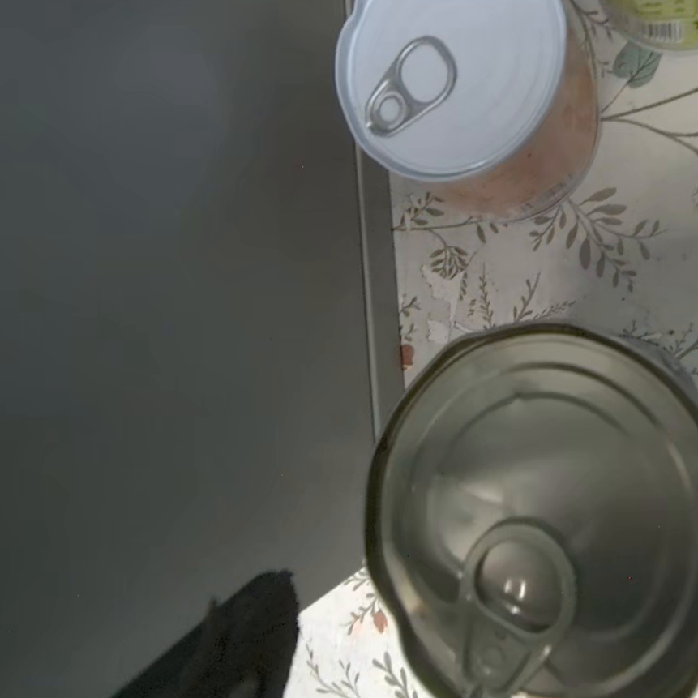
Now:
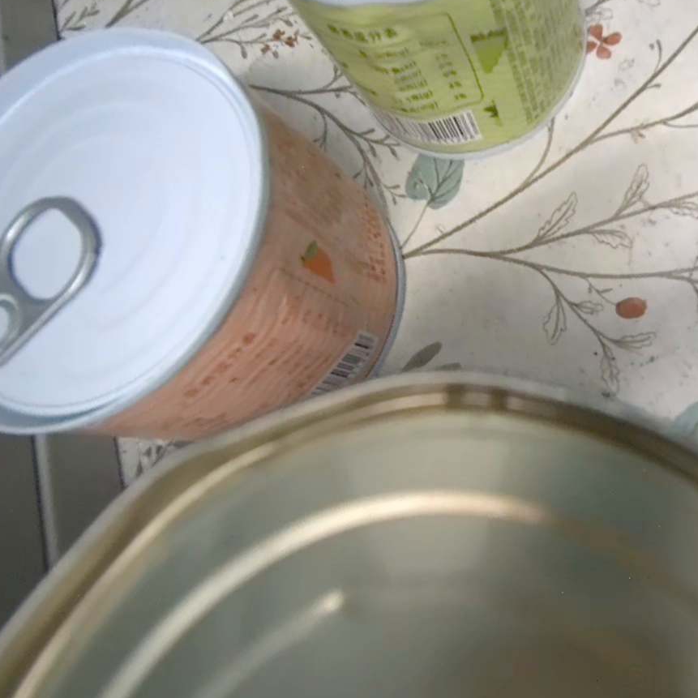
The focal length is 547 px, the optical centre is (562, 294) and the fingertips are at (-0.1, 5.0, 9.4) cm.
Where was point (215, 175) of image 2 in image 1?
[530, 49]
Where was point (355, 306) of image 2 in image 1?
[572, 149]
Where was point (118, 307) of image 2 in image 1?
[462, 119]
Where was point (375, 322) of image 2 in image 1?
[579, 162]
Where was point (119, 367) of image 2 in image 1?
[460, 155]
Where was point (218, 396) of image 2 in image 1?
[497, 186]
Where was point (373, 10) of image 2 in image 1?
out of view
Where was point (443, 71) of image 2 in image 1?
out of view
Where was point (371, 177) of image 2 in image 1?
[589, 50]
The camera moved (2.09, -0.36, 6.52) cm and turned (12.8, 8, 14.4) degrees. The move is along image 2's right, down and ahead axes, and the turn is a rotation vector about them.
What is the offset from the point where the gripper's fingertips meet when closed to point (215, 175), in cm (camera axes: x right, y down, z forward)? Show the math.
Match in image 1: (530, 49)
Lens distortion: small
Corrected for the turn = (530, 49) rotated by (-12.8, -8, -14.4) degrees = (415, 203)
Shift in x = 415 - 215 = 200 px
Pixels from centre = 415 - 562 = -147 px
Depth = (focal length · move right - pixels from centre · move ahead) / shift = (547 · 2.09 - (-147) · 6.52) / 200 = (1143.23 - (-958.44)) / 200 = 2101.67 / 200 = 10.5 cm
Right of the camera ≈ -6.7 cm
Down from the camera ≈ -2.1 cm
Offset = (right, down, depth) - fingertips = (-6.7, -2.1, 10.5) - (-0.1, 5.0, 9.4) = (-6.6, -7.1, 1.1) cm
Is that point where the fingertips would close? no
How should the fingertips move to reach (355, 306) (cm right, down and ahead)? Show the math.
Match in image 1: (572, 149)
Lens distortion: small
Corrected for the turn = (572, 149) rotated by (-12.8, -8, -14.4) degrees = (476, 284)
Shift in x = 476 - 355 = 121 px
Pixels from centre = 476 - 562 = -86 px
Depth = (focal length · move right - pixels from centre · move ahead) / shift = (547 · 2.09 - (-86) · 6.52) / 121 = (1143.23 - (-560.72)) / 121 = 1703.95 / 121 = 14.1 cm
Right of the camera = (x - centre x) · depth / focal length = (355 - 562) · 14.1 / 547 = -5.3 cm
Down from the camera = (y - centre y) · depth / focal length = (306 - 294) · 14.1 / 547 = 0.3 cm
Offset = (right, down, depth) - fingertips = (-5.3, 0.3, 14.1) - (-0.1, 5.0, 9.4) = (-5.2, -4.7, 4.7) cm
Is that point where the fingertips would close? no
